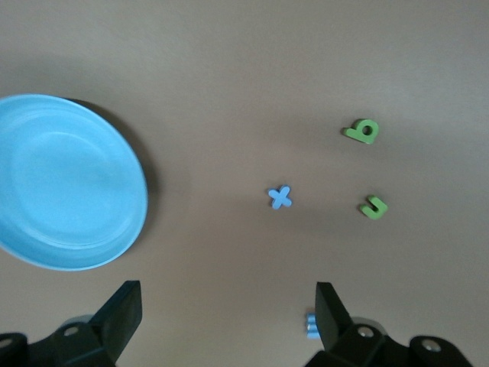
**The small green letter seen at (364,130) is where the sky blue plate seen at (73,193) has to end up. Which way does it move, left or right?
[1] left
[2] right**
[2]

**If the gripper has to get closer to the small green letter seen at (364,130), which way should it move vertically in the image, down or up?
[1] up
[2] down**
[1]

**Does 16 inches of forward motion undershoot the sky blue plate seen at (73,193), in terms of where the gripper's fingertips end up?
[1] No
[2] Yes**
[1]

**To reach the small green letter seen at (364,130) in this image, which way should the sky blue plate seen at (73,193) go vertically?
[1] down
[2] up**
[2]

